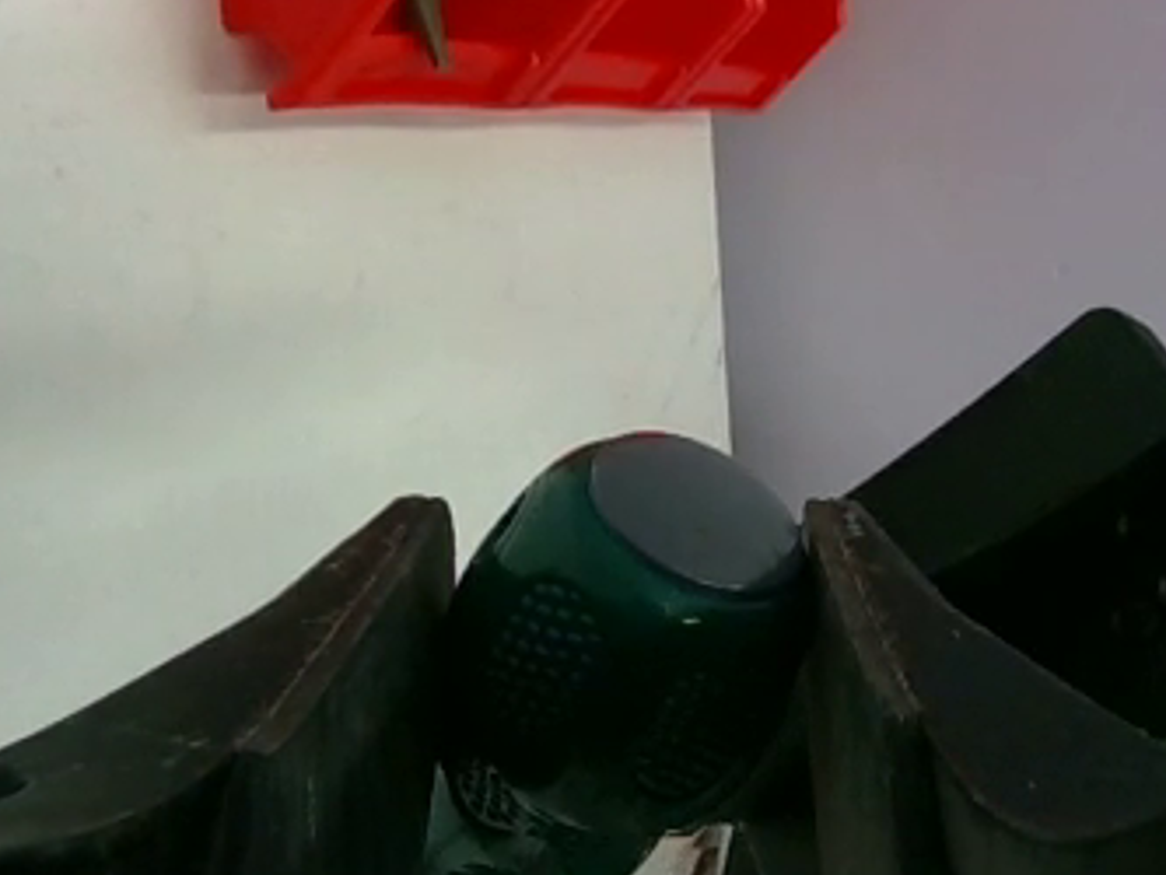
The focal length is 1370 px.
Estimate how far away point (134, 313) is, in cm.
36.5
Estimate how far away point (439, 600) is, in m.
0.140
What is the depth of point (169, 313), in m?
0.377
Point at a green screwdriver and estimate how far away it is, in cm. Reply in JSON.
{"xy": [618, 635], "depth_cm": 12.4}
